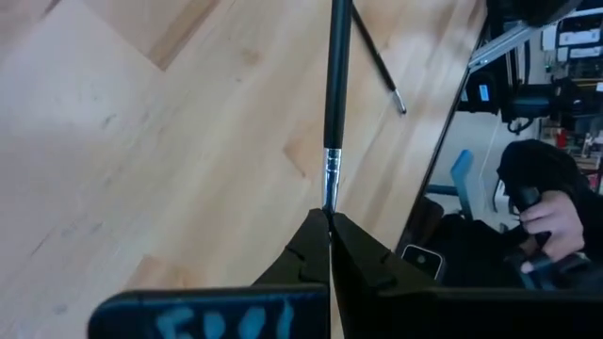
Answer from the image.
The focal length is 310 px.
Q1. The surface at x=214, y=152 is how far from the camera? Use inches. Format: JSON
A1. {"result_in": 6.6}

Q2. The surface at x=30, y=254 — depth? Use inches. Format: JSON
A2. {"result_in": 4.6}

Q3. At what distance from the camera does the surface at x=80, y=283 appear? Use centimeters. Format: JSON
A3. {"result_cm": 13.1}

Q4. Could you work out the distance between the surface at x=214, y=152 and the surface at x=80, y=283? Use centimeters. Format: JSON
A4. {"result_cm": 8.4}

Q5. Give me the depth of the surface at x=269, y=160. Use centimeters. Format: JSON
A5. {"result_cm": 19.7}

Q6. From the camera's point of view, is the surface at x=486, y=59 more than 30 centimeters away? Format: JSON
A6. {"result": true}

